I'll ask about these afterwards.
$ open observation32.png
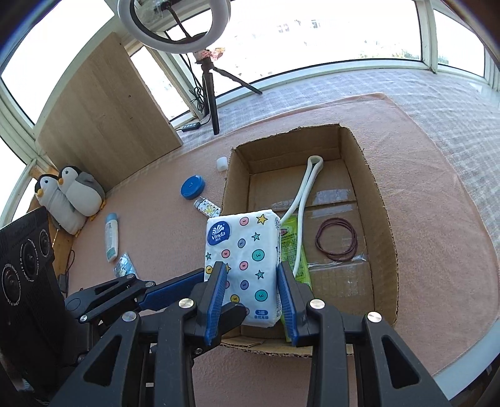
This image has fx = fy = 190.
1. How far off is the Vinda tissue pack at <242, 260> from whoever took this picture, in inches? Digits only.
4.8
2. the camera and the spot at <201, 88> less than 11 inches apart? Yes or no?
No
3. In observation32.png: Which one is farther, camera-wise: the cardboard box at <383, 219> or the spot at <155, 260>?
spot at <155, 260>
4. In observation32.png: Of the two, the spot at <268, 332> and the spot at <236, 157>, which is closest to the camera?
spot at <268, 332>
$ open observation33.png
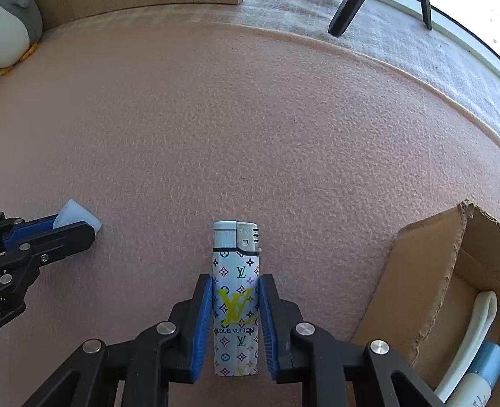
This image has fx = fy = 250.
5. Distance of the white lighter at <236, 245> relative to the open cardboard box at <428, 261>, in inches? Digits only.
3.6
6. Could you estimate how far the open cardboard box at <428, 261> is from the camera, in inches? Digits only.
3.4
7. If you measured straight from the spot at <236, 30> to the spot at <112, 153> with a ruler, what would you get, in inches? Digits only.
6.4
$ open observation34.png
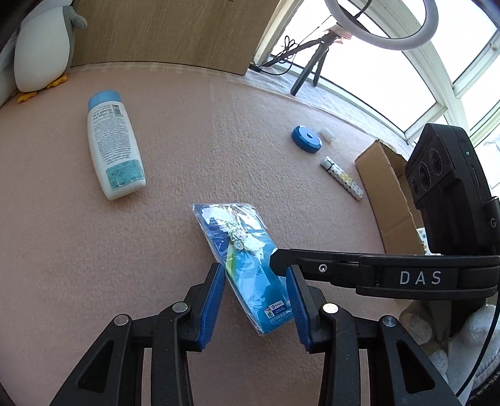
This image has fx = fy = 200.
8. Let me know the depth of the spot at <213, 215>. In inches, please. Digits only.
5.8
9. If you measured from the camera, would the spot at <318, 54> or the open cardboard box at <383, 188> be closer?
open cardboard box at <383, 188>
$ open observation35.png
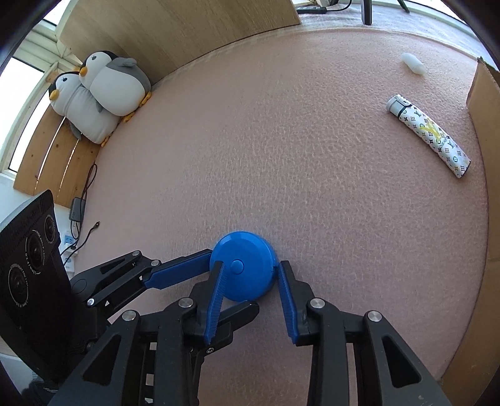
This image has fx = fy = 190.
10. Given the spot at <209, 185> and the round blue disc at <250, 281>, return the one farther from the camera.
spot at <209, 185>
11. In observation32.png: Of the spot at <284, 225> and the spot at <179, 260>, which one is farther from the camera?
spot at <179, 260>
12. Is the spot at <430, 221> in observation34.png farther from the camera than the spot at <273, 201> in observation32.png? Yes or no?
No
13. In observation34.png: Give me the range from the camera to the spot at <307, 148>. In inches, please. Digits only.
11.2
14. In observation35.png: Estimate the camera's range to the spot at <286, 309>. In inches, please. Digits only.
3.4
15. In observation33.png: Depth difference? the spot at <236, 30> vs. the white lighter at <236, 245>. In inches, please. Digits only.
3.0
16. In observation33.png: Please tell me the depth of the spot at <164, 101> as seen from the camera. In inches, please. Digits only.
6.8
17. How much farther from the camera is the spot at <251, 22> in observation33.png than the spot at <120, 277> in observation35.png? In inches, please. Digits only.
3.5
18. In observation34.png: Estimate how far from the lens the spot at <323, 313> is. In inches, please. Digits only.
2.8
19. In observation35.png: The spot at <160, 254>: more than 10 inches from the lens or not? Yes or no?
No
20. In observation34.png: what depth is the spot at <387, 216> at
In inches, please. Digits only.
10.1
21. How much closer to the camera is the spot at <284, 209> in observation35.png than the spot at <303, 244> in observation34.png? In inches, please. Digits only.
2.4
